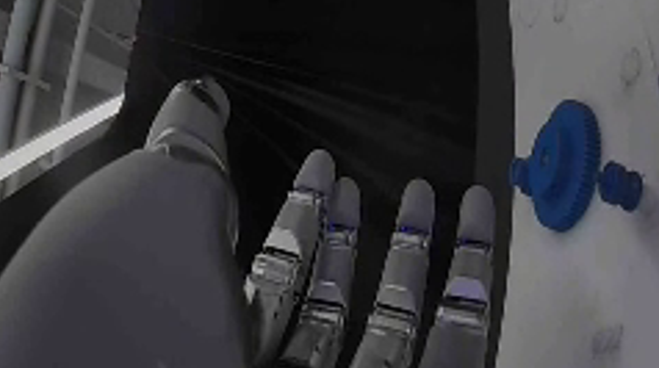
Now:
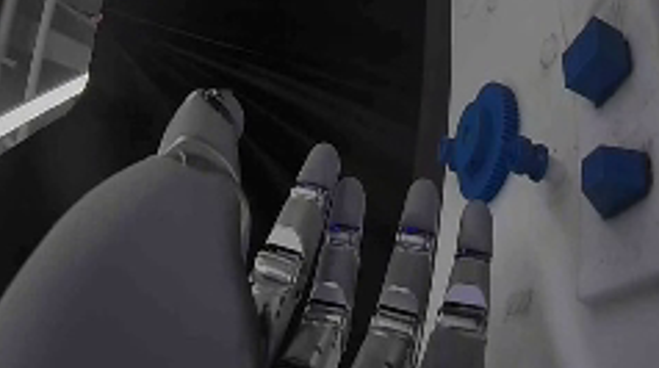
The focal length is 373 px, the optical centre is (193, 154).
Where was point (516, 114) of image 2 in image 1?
[597, 135]
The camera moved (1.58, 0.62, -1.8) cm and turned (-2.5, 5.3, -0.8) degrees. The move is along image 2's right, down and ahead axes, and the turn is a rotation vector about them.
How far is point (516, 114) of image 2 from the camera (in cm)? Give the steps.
In image 1: (597, 135)
Lens distortion: too large to triangulate
Depth ≈ 15.2 cm
